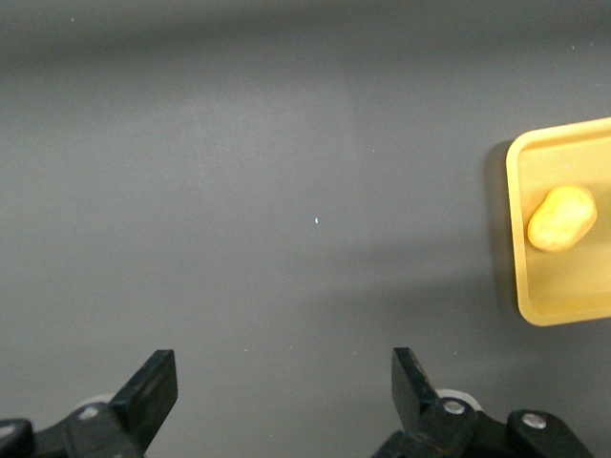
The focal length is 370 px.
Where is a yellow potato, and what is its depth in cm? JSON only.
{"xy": [565, 217], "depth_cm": 46.7}
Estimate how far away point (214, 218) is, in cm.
52.2
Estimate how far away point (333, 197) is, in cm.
51.4
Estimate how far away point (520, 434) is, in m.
0.09
